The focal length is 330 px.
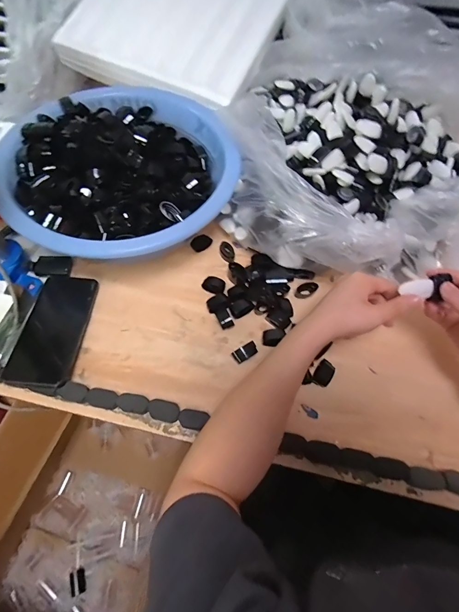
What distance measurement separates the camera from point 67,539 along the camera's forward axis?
2.936 feet

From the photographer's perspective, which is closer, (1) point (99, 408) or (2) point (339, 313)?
(2) point (339, 313)

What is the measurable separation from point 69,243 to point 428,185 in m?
0.50

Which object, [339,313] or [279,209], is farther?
[279,209]

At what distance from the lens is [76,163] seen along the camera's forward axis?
47.5cm

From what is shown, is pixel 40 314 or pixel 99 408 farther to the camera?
pixel 40 314

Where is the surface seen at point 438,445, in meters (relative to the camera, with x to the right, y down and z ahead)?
(0.253, 0.168, 0.425)

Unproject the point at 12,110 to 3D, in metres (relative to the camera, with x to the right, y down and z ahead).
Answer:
(-0.376, -0.338, 0.531)

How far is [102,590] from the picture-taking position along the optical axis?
85.3cm

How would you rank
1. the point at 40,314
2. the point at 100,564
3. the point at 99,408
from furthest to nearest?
the point at 100,564 > the point at 40,314 > the point at 99,408

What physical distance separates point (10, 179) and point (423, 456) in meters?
0.63

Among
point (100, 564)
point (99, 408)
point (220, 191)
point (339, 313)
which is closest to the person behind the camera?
point (339, 313)

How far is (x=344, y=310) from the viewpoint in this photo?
0.37 metres

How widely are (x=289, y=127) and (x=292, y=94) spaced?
0.245ft

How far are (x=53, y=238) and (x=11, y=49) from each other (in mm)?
352

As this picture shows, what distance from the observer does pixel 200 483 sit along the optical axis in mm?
320

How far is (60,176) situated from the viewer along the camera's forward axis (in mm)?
447

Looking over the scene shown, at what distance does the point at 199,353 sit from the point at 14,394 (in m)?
0.23

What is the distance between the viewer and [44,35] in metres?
0.50

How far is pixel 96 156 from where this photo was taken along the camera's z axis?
0.47 m

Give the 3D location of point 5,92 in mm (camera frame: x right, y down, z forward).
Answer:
(-377, -359, 515)

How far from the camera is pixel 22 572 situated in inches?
33.80

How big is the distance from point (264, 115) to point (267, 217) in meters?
0.17
